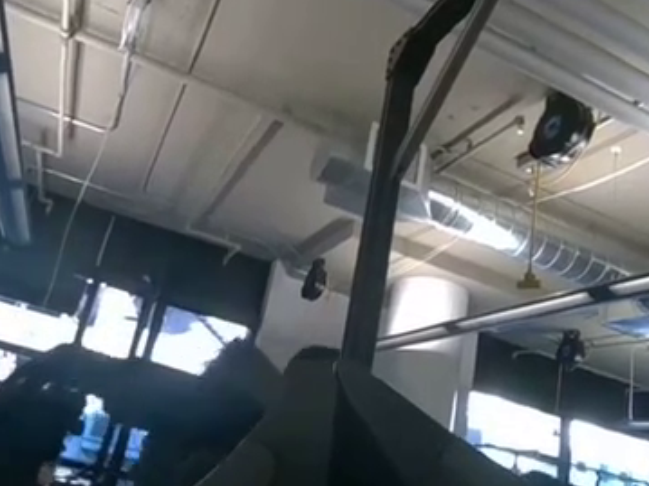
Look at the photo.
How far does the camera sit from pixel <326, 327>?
It's about 4543 mm away.
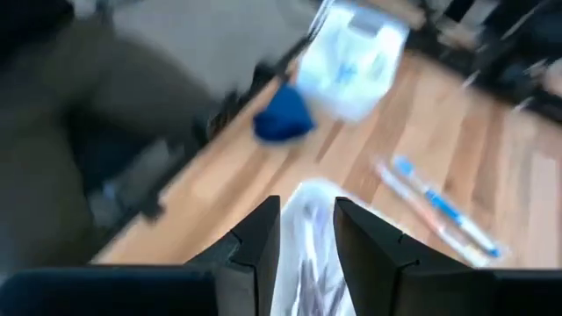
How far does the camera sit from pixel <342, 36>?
It's about 504 mm away.
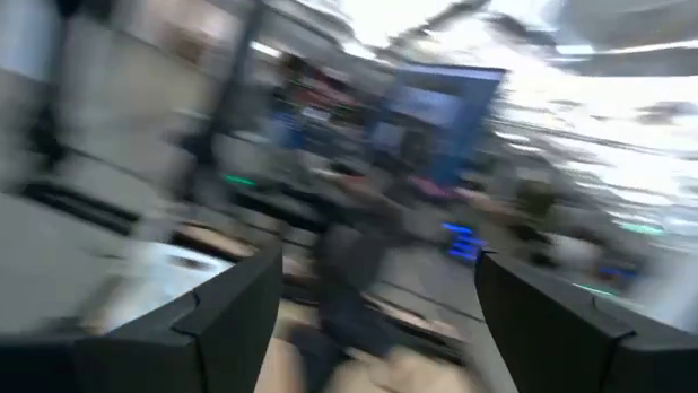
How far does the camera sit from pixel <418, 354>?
It's about 831 mm away.
